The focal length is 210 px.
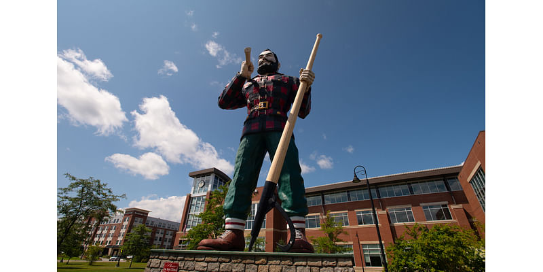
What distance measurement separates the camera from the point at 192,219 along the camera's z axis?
3159cm

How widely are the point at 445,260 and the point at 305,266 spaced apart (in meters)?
13.1

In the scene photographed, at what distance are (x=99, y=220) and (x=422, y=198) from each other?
96.5 feet

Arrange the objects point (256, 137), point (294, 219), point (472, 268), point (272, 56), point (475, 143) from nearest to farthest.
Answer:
point (294, 219) → point (256, 137) → point (272, 56) → point (472, 268) → point (475, 143)

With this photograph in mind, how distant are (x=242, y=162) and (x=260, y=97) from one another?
1155mm

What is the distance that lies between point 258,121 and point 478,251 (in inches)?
580

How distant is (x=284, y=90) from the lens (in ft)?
12.0

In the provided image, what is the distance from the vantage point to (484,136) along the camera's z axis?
14.7 m

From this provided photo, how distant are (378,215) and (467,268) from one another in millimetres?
11883

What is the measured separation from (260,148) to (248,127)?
0.40m

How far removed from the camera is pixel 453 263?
1063cm

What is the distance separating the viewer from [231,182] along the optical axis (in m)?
3.18

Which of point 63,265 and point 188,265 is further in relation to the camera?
point 63,265

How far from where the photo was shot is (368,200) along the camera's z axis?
24.3 metres

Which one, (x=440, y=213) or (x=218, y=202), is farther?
(x=440, y=213)

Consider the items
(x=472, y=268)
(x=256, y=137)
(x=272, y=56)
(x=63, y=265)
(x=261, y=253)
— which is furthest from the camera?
(x=63, y=265)

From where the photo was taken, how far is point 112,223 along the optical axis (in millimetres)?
59281

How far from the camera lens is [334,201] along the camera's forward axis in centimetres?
2614

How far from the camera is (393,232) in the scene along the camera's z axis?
21375 millimetres

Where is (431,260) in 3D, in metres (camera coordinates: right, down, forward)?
(8.21, 6.40, 10.93)

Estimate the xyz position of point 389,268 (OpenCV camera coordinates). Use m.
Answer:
(7.12, 8.03, 12.88)

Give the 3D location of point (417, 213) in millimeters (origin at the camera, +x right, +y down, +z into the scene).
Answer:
(14909, 7959, 21797)

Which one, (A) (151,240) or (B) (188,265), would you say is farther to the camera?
(A) (151,240)
